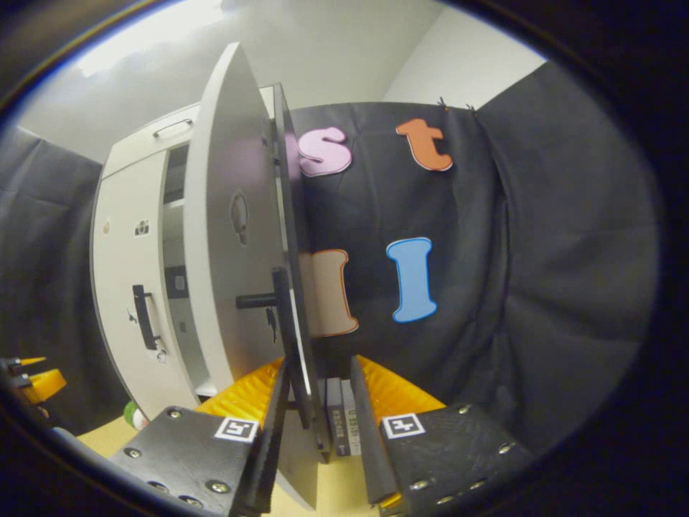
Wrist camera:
Operator: For this image, is the camera closer to the surface at <427, 313> or not, when compared with the surface at <188, 139>?
Robot: No
Operator: Need depth of the surface at <491, 314> from the camera. (Unit: centimetres)
Robot: ~77.2 cm
Operator: What's the camera depth reading for the surface at <471, 298>? (Unit: centimetres)
Robot: ~76.2 cm
Operator: I need to know if the surface at <466, 255> is closer than 200 cm to the camera.
Robot: Yes
